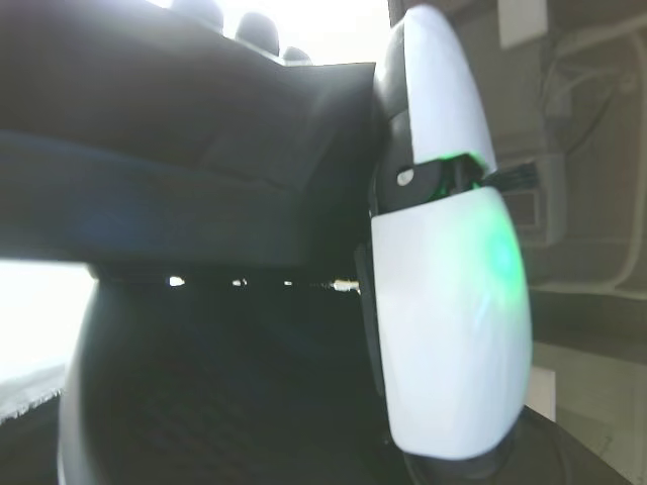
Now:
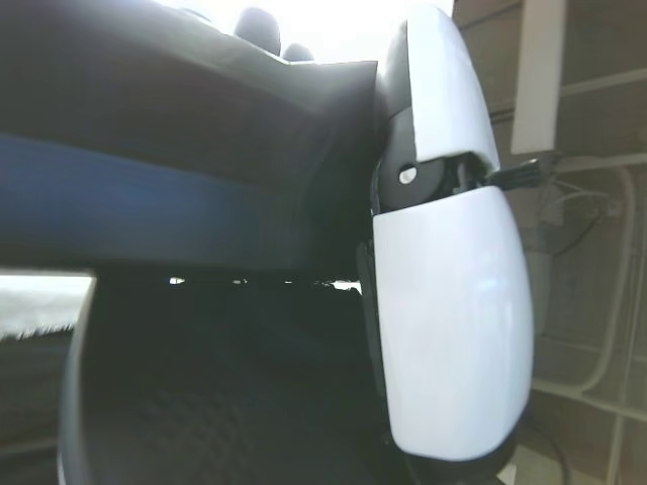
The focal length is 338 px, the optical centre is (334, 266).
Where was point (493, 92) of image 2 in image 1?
out of view
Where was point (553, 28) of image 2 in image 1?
out of view
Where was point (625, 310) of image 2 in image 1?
out of view
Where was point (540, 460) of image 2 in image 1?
[580, 356]
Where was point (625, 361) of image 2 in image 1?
out of view
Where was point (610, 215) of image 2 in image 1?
[624, 92]
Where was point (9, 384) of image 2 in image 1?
[46, 431]
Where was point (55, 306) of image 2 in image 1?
[39, 381]
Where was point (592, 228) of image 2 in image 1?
[606, 111]
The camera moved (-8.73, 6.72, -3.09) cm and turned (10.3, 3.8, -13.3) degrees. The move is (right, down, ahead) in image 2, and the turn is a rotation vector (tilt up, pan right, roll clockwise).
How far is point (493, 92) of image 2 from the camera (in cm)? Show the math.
Match in image 1: out of view, so can't triangulate
Depth ≈ 218.6 cm
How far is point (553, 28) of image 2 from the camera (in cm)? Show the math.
Match in image 1: out of view, so can't triangulate
Depth ≈ 175.2 cm
